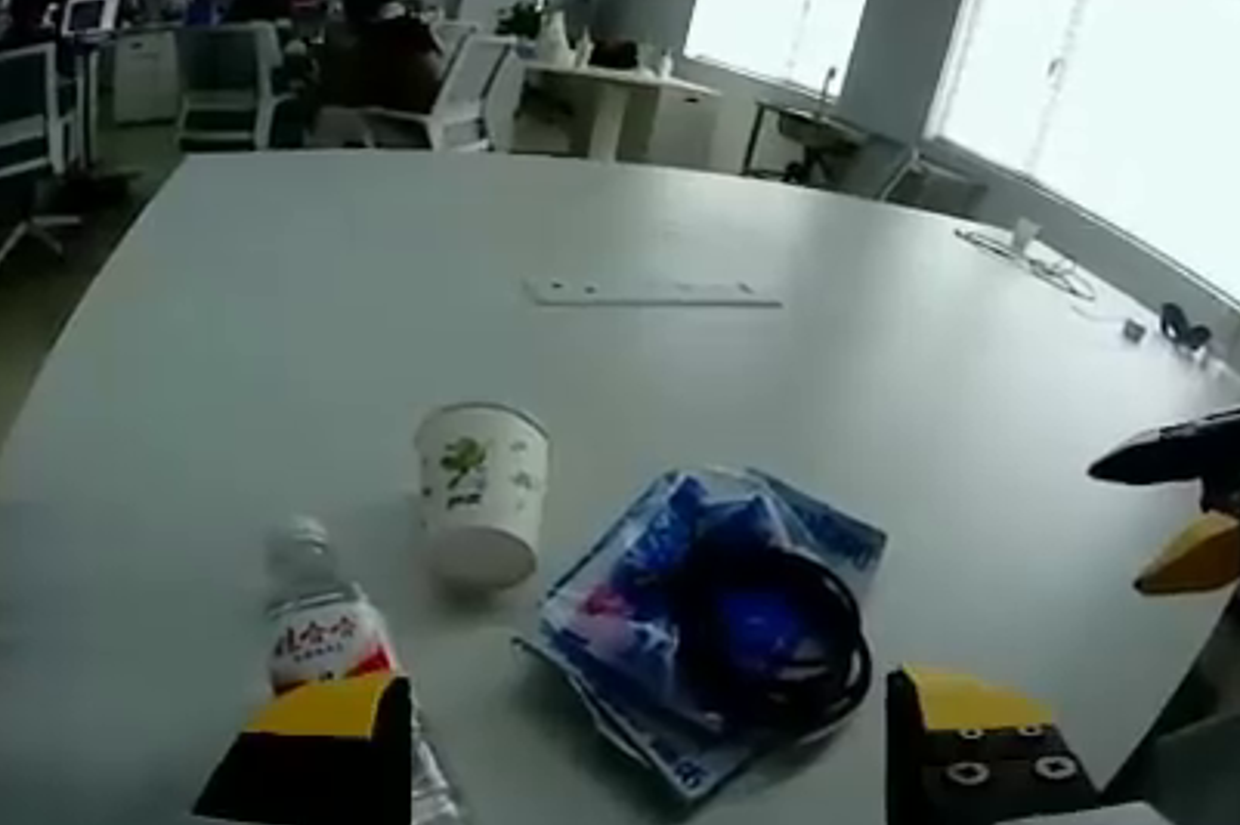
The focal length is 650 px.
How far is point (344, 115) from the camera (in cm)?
210.8
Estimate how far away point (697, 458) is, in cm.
43.9
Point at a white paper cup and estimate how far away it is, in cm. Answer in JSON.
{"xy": [483, 449], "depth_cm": 30.4}
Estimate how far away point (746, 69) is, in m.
3.95
